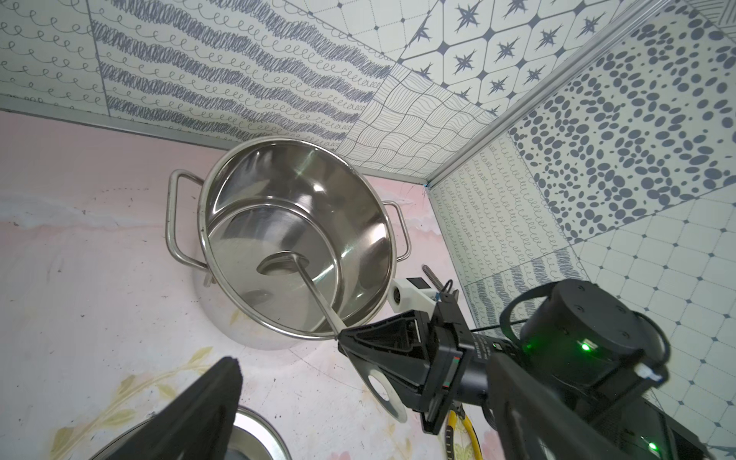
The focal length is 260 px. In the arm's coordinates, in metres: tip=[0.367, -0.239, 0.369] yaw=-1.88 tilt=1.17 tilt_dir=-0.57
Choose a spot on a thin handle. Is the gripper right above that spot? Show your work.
Thin handle: pixel (180, 173)
Where the gripper would land: (223, 409)
Offset right in the image ≈ -0.120 m
Offset up in the image ≈ 0.181 m
Image right, in the arm's axes = (cos(yaw), sin(yaw)) = (cos(-1.88), sin(-1.88)) = (-0.304, -0.953)
Image up, in the arm's axes = (-sin(yaw), cos(yaw)) = (0.953, -0.304)
Move = offset right × image right + offset up × image up = -0.120 × (-0.304, -0.953) + 0.181 × (0.953, -0.304) = (0.209, 0.059) m
New position = tip + move = (0.367, -0.239) + (0.209, 0.059) = (0.576, -0.180) m
Length of the move = √(0.209² + 0.059²) = 0.217 m
Lined up (within 0.02 m)? 0.217 ≥ 0.02, so no
